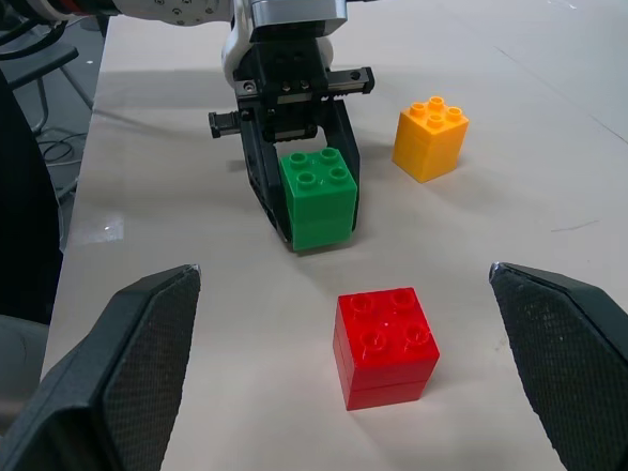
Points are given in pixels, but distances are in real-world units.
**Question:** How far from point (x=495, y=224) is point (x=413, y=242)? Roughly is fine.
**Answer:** That's roughly 5cm.

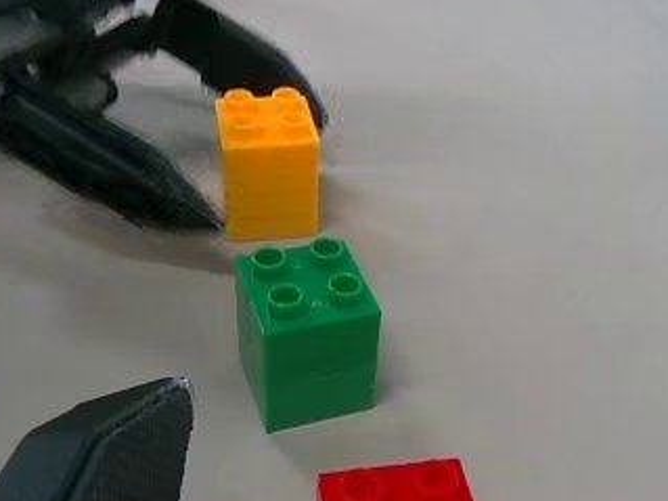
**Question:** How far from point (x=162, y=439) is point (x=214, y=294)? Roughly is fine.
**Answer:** That's roughly 17cm.

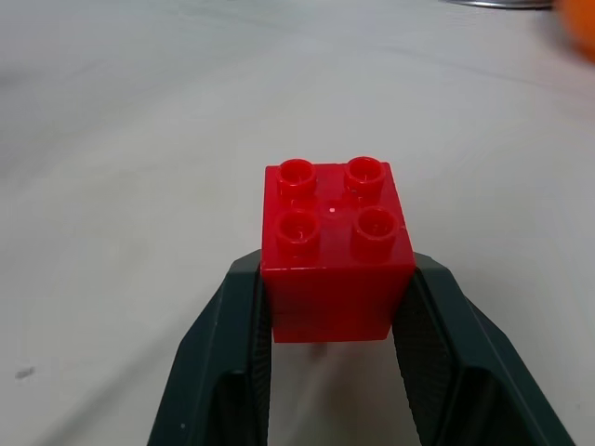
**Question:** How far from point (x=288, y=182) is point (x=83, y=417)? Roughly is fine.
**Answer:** That's roughly 8cm.

